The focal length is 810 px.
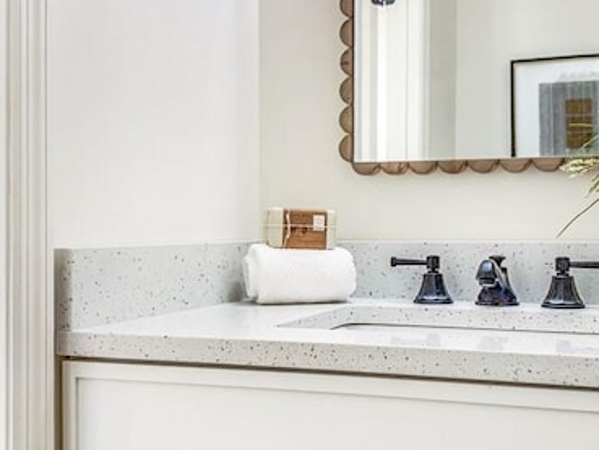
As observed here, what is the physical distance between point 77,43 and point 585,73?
91 cm

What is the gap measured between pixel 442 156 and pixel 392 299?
1.00 ft

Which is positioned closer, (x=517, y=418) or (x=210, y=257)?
(x=517, y=418)

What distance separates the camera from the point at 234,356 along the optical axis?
1.07 metres

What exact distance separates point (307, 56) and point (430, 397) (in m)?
0.99

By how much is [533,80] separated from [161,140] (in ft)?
2.33

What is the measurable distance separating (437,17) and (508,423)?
0.96 meters

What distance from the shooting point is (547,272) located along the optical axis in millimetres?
1531

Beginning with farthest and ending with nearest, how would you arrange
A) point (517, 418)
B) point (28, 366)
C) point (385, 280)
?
point (385, 280) > point (28, 366) > point (517, 418)

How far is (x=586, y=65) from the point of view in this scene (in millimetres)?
1519

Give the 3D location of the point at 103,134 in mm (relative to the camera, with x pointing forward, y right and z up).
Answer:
(1275, -302, 139)

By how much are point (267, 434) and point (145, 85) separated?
0.65 meters

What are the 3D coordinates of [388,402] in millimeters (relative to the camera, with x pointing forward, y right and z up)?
(994, 111, -220)

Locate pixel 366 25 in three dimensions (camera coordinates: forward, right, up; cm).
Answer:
(172, 14, 42)

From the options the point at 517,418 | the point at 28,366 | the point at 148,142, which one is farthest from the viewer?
the point at 148,142

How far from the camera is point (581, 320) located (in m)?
1.37

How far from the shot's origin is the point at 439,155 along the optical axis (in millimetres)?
1635

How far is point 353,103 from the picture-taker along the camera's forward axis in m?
1.72

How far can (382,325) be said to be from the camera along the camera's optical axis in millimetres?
1510

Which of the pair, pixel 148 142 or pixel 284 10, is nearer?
pixel 148 142

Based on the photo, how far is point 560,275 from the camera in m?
1.45

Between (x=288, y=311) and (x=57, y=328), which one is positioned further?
(x=288, y=311)

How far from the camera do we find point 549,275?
1.53 metres
